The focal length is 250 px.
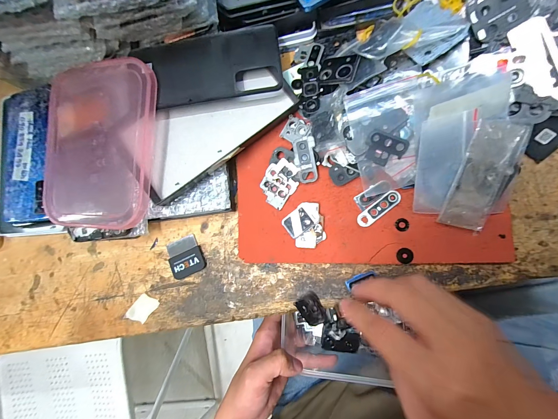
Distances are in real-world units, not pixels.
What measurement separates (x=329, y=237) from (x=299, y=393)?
0.862ft

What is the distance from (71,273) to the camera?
29.2 centimetres

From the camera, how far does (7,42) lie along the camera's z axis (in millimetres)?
226

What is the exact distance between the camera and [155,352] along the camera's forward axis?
3.298ft

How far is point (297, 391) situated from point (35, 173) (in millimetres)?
441

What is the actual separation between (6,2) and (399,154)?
31.1 centimetres

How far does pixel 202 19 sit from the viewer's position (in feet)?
0.765

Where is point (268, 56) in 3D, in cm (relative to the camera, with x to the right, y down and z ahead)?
(-1.0, -14.8, 23.7)

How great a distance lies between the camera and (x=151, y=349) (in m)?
0.992

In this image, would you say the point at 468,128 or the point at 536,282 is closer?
the point at 468,128

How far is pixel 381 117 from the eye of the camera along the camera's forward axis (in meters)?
0.207

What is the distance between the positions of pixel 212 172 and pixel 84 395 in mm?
704

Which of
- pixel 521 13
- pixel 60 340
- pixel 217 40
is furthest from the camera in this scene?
pixel 60 340

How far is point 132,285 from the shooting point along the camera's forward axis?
280mm

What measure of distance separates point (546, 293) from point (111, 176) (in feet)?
1.711

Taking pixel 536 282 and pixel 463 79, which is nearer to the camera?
pixel 463 79

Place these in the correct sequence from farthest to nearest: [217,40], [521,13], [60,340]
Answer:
1. [60,340]
2. [217,40]
3. [521,13]

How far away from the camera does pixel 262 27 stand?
0.786 feet

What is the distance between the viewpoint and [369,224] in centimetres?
23.5

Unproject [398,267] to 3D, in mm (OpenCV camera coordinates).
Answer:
(114, 55, 234)

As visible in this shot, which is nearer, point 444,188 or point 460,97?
point 460,97

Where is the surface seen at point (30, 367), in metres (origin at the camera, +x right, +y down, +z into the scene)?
(-0.593, 0.376, 0.585)

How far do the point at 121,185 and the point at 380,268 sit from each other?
26.9cm
